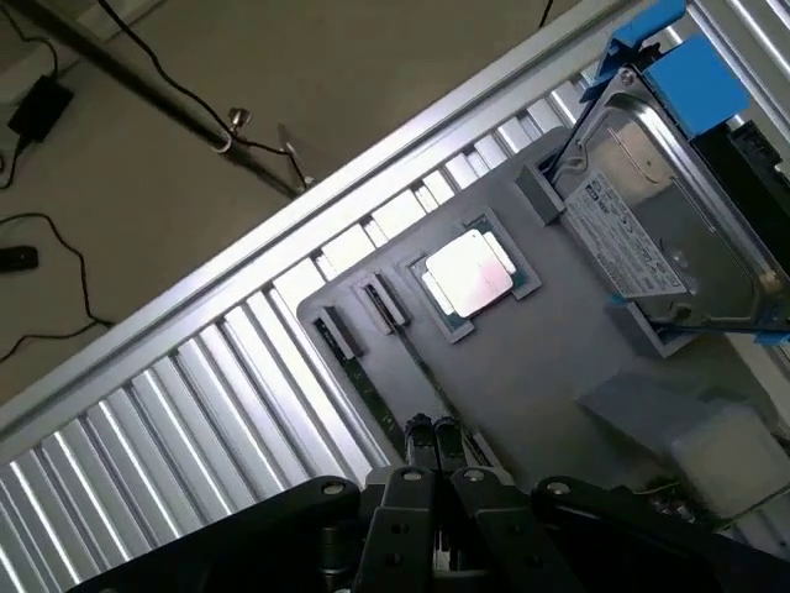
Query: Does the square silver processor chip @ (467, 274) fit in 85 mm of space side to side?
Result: Yes.
